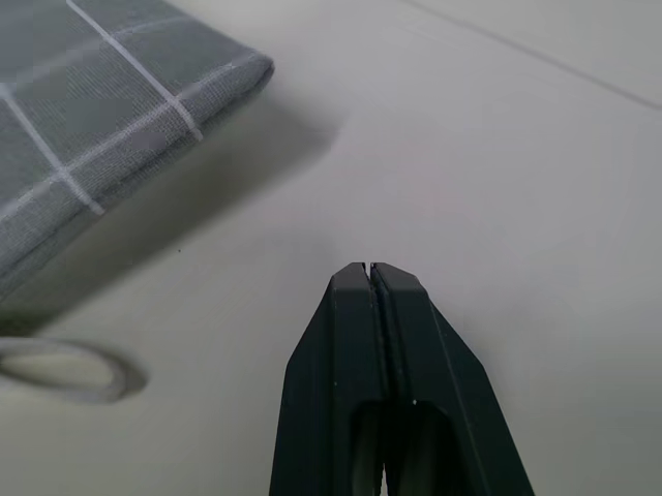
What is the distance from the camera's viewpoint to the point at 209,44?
0.453ft

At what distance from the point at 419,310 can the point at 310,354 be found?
0.020 metres

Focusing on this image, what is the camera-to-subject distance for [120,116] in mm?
123

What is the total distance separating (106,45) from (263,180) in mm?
70

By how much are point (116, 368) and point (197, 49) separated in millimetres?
105

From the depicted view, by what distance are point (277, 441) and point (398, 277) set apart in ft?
0.127

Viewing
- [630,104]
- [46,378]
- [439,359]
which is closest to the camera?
[439,359]

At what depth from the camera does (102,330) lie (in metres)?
0.121

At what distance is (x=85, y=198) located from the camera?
0.113 metres

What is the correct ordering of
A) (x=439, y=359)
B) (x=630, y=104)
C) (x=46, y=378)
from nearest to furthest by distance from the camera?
1. (x=439, y=359)
2. (x=46, y=378)
3. (x=630, y=104)

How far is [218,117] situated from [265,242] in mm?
43

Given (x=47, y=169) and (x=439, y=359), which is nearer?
(x=439, y=359)

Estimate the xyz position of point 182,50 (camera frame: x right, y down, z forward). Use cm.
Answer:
(-4.8, -6.7, 13.6)

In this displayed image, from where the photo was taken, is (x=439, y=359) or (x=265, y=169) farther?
(x=265, y=169)

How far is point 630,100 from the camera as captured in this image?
17.6 cm

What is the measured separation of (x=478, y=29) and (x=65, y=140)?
18.7 centimetres

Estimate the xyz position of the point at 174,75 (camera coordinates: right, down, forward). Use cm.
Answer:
(-4.8, -5.5, 13.0)

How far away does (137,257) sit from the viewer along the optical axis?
13.1cm

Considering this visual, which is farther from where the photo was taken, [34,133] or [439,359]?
[34,133]

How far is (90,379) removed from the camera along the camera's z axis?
0.371 feet

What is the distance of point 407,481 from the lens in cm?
6.3

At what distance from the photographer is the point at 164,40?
139mm

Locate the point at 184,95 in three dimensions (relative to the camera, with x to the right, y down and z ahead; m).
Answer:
(-0.044, -0.048, 0.127)
